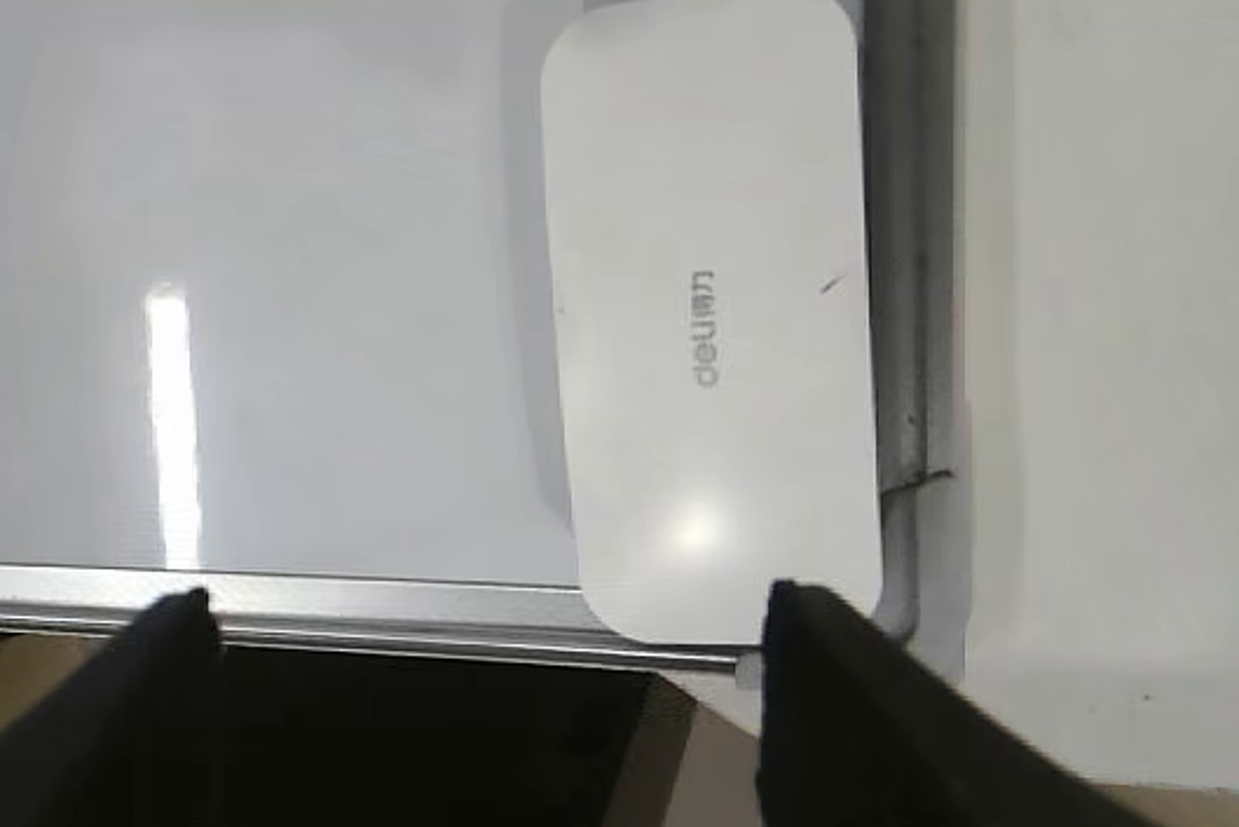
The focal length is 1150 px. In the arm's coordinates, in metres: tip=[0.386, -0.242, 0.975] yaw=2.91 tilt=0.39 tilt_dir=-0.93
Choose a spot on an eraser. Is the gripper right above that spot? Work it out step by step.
Eraser: at (713, 301)
Spot straight below the gripper: (652, 439)
Error right in the image ≈ 0.012 m
Error up in the image ≈ 0.029 m
Image right, in the arm's axes = (cos(yaw), sin(yaw)) = (cos(2.91), sin(2.91)) = (-0.973, 0.230)
Image up, in the arm's axes = (-sin(yaw), cos(yaw)) = (-0.230, -0.973)
Move = error right · image right + error up · image up = 0.012 · (-0.973, 0.230) + 0.029 · (-0.230, -0.973) = (-0.018, -0.025) m
Goal = tip + move = (0.386, -0.242) + (-0.018, -0.025) = (0.368, -0.267) m
Length of the move = √((-0.018)² + (-0.025)²) = 0.031 m
Lined up (within 0.02 m)? 0.031 ≥ 0.02, so no
